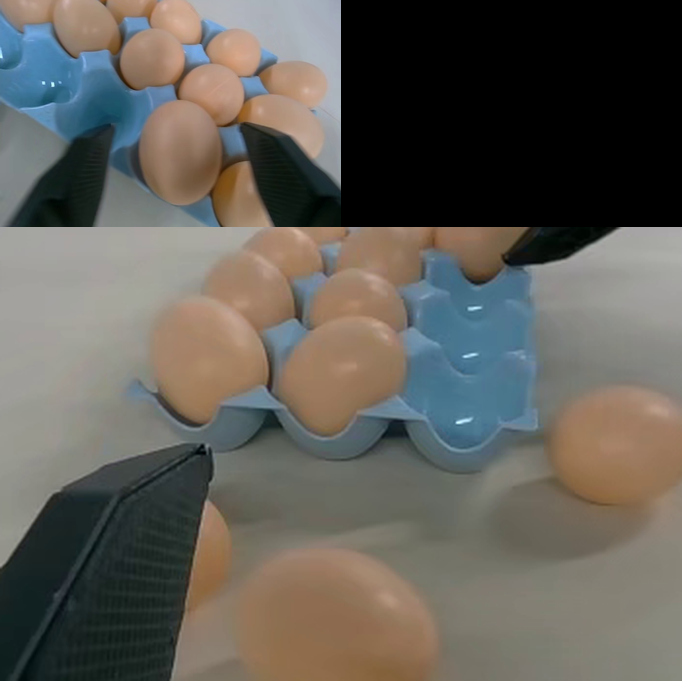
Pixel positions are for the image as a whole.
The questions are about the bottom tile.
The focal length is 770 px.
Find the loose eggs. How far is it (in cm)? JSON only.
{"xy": [338, 631], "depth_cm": 16.4}
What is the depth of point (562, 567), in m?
0.22
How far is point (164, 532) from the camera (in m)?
0.09
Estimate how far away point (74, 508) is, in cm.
7.4
